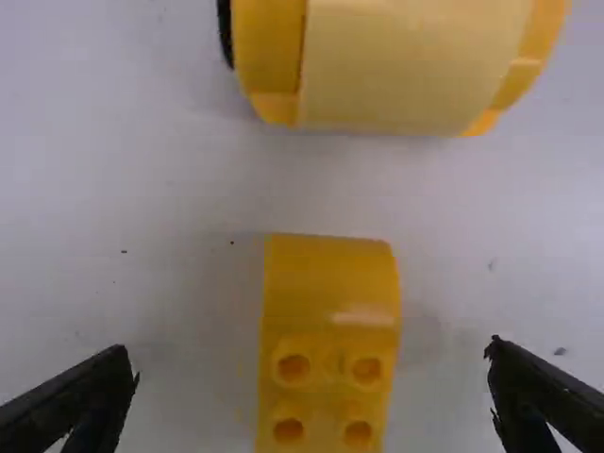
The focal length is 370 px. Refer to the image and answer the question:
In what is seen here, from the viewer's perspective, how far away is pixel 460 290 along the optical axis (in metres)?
0.105

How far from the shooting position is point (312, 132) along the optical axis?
9.2cm

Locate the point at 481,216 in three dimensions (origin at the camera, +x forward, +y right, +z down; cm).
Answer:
(10.0, 4.7, -0.4)

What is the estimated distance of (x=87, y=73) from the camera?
0.086 meters

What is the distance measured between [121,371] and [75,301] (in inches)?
0.95

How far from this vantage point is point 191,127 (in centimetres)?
9.0

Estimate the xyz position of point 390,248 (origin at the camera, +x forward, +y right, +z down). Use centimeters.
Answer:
(9.5, 2.1, 0.5)

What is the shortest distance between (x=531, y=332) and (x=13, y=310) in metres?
0.146

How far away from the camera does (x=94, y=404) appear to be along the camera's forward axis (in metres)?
0.079

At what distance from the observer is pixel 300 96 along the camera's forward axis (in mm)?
66

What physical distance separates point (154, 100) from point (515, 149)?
0.093 meters

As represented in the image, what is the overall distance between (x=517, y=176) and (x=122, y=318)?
0.114 metres

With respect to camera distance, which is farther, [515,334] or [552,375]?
[515,334]

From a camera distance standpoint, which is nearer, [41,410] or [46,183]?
[41,410]

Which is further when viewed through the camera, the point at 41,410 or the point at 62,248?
the point at 62,248

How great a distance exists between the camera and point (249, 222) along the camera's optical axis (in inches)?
3.79

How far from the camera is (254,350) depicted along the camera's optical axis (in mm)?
104

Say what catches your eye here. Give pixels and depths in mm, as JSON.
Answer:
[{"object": "block", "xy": [329, 330], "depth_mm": 79}]
